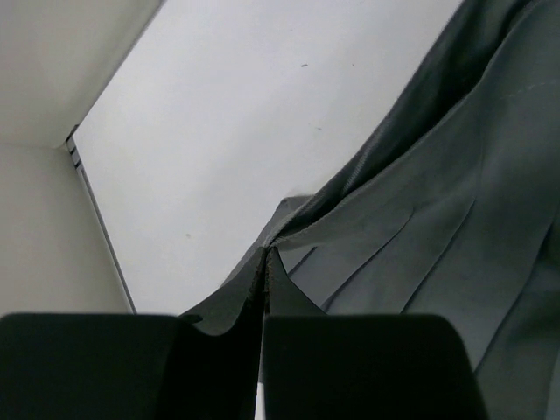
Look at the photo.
In the comparison between the spot at column 88, row 87 and the spot at column 478, row 160, the closer to the camera is the spot at column 478, row 160.
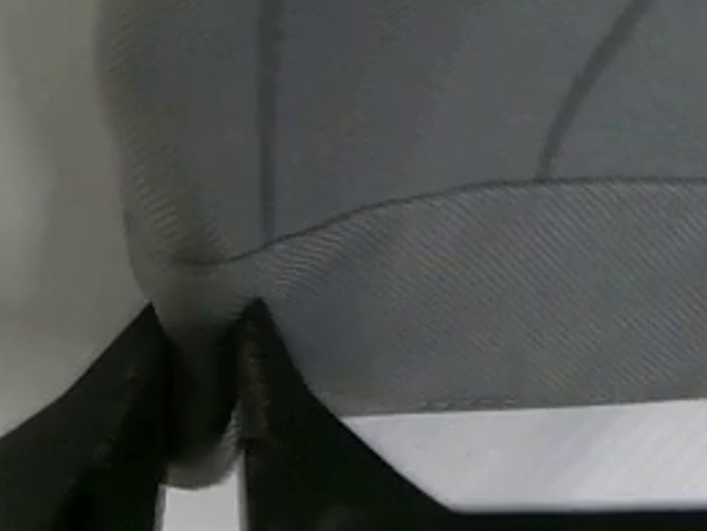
In the comparison between the spot at column 588, row 396 and the spot at column 216, row 420, the closer to the camera is the spot at column 216, row 420.
